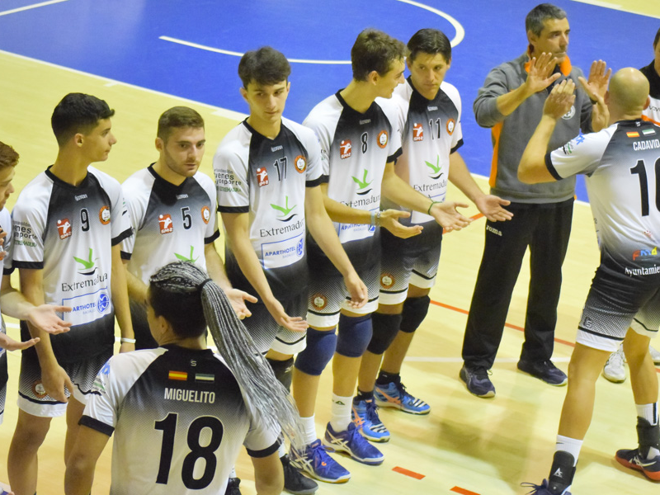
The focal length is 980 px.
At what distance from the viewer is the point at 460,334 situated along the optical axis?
23.1 feet

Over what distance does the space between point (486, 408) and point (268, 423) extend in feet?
10.6

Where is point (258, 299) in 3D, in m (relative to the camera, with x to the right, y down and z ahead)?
(-0.36, 0.26, 4.95)

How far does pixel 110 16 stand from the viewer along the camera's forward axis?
14.8 metres

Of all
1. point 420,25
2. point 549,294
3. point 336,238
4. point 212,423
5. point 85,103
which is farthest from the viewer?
point 420,25

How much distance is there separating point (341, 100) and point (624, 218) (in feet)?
5.23

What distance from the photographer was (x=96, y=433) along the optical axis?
123 inches

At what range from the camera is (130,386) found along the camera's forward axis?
3128 millimetres

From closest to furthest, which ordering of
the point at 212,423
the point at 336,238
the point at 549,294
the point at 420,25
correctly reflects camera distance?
the point at 212,423, the point at 336,238, the point at 549,294, the point at 420,25

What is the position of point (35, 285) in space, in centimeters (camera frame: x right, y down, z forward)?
(-126, 16, 423)

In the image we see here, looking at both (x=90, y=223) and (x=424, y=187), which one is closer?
(x=90, y=223)

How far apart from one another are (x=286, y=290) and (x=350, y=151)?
81cm

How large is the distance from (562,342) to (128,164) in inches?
181

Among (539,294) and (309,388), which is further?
(539,294)

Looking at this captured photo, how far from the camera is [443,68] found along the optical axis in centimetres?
547

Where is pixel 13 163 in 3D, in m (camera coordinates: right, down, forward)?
(-1.28, -0.34, 4.01)

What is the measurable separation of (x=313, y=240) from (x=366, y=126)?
0.67 metres

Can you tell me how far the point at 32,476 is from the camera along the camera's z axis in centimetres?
460

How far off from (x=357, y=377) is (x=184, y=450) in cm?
270

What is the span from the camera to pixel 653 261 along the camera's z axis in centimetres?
502

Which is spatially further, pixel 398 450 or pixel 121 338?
pixel 398 450

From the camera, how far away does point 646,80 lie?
494 cm

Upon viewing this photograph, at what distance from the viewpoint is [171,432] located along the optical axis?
3.10m
